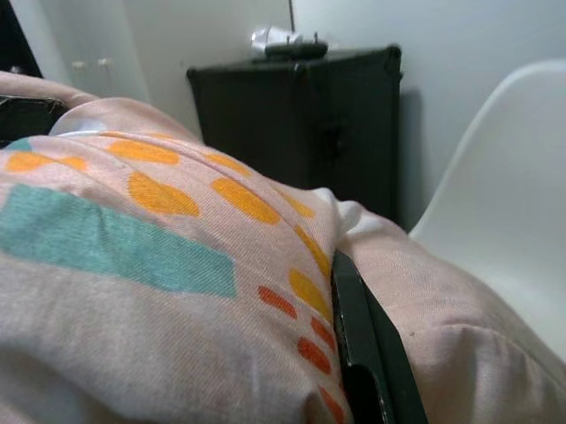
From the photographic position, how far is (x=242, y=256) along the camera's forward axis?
70 mm

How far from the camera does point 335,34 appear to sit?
952 millimetres

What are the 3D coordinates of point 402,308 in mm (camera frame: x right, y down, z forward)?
(33, 28, 99)

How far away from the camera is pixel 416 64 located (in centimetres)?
83.9

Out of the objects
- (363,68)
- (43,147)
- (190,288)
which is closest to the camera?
(190,288)

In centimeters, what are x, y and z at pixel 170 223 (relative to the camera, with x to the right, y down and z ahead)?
(-2.2, 0.3, 6.9)

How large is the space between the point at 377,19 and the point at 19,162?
3.092 feet

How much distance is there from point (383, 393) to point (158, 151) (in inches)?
3.08

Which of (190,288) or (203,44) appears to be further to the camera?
(203,44)

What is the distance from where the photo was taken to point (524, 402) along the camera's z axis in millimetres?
84

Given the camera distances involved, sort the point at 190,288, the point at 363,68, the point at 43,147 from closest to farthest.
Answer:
the point at 190,288
the point at 43,147
the point at 363,68

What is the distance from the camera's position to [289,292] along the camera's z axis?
0.071m

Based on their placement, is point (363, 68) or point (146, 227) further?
point (363, 68)

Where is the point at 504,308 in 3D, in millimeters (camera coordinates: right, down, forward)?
(68, 31, 109)

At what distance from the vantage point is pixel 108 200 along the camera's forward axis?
6.8cm

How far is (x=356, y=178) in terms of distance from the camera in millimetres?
833

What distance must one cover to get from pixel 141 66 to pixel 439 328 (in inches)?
37.38

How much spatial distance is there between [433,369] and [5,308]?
0.087 m

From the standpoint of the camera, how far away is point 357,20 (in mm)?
889

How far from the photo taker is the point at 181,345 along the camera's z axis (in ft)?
0.183

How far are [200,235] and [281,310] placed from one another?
2.1 centimetres

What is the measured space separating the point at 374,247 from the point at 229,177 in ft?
0.209

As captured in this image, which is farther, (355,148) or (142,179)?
(355,148)
